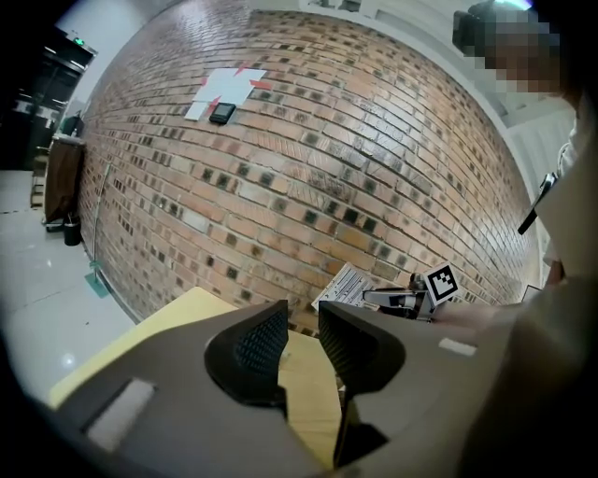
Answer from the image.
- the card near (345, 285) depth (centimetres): 30.8
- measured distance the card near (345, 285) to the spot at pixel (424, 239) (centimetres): 42.6
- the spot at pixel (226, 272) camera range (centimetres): 48.9
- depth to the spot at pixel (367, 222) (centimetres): 45.1
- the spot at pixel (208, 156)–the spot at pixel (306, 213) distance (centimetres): 42.8
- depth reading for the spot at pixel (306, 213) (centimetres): 45.3
